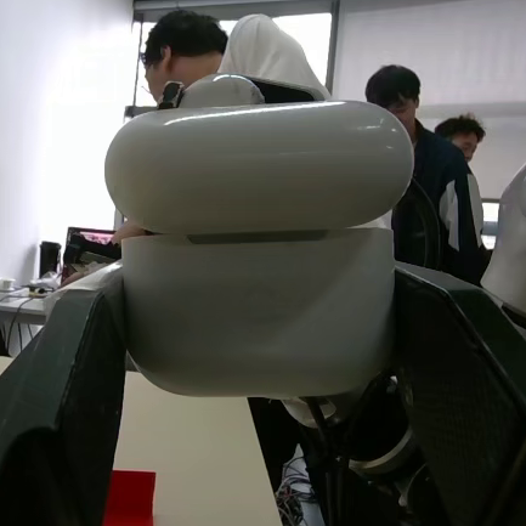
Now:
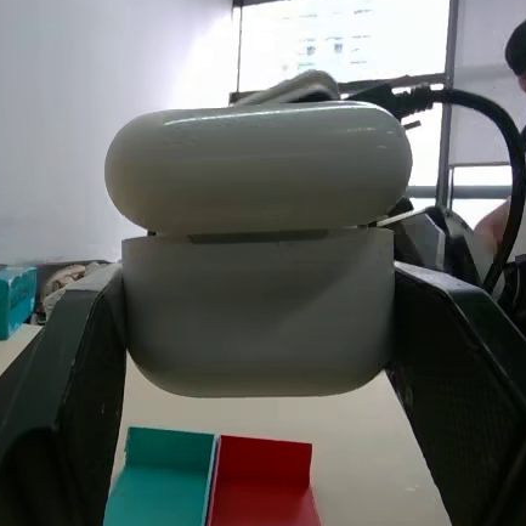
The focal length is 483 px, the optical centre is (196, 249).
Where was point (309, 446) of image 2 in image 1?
[153, 474]
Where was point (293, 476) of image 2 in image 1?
[137, 506]
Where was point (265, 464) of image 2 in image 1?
[110, 496]
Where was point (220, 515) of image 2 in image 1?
out of view
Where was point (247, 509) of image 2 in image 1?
out of view
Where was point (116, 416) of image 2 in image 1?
on the gripper
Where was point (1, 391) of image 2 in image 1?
on the gripper
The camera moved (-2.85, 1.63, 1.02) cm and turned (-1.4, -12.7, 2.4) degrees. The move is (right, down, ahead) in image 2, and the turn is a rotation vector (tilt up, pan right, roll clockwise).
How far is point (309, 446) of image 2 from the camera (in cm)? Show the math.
In image 1: (153, 474)
Lens distortion: small
Corrected for the turn = (153, 474) rotated by (1.4, 12.7, -2.4) degrees = (270, 461)
Shift in x = 270 - 309 = -39 px
Pixels from centre = 270 - 196 = 74 px
Depth = (focal length · move right - pixels from centre · move ahead) / shift = (483 · (-2.85) - 74 · 1.02) / (-39) = (-1376.55 - 75.48) / (-39) = -1452.03 / (-39) = 37.2 cm
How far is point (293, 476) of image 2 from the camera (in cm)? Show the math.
In image 1: (137, 506)
Lens distortion: small
Corrected for the turn = (137, 506) rotated by (1.4, 12.7, -2.4) degrees = (255, 491)
Shift in x = 255 - 293 = -38 px
Pixels from centre = 255 - 196 = 59 px
Depth = (focal length · move right - pixels from centre · move ahead) / shift = (483 · (-2.85) - 59 · 1.02) / (-38) = (-1376.55 - 60.18) / (-38) = -1436.73 / (-38) = 37.8 cm
